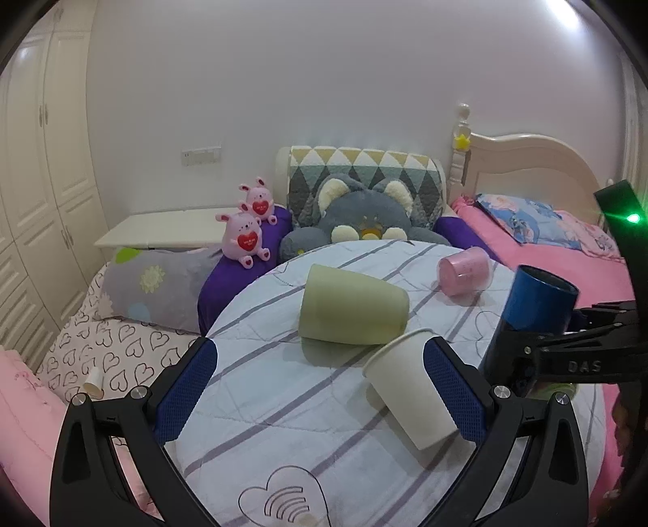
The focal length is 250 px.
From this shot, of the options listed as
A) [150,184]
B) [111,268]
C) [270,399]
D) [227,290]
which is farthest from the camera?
[150,184]

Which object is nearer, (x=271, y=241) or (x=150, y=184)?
(x=271, y=241)

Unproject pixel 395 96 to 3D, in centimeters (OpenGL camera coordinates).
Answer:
(34.0, 75.7, -89.0)

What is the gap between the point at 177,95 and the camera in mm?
881

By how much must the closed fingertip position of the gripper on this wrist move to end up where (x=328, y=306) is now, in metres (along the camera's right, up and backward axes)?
(0.008, -0.001, -0.093)

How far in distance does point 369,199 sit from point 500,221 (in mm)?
623

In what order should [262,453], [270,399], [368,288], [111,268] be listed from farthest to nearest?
1. [111,268]
2. [368,288]
3. [270,399]
4. [262,453]

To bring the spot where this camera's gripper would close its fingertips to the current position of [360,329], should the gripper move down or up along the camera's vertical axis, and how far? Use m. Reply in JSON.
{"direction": "down", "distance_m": 0.025}

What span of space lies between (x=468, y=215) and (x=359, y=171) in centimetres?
54.5

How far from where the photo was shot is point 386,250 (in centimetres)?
42.2

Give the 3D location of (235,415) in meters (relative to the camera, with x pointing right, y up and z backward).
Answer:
(-0.073, -0.130, -0.181)

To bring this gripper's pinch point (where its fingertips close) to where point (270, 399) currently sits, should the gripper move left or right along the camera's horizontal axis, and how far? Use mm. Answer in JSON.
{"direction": "left", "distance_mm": 43}

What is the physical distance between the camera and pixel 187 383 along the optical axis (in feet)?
0.26

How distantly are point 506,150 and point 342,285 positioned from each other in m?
1.33

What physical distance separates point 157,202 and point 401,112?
1.41 m

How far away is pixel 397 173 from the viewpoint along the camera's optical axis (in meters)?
0.94

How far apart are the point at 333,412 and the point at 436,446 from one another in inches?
3.85

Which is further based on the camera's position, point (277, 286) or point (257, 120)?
point (257, 120)

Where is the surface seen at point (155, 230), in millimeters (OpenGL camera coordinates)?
(-827, 181, -1061)

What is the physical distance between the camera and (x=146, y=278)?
0.80 metres

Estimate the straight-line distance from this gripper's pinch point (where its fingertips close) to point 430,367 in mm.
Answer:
61

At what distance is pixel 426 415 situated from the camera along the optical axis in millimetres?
144

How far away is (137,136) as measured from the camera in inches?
38.80

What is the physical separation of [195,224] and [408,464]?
4.011 feet

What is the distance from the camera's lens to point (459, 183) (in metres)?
1.05

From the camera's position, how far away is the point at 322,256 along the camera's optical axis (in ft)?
1.31
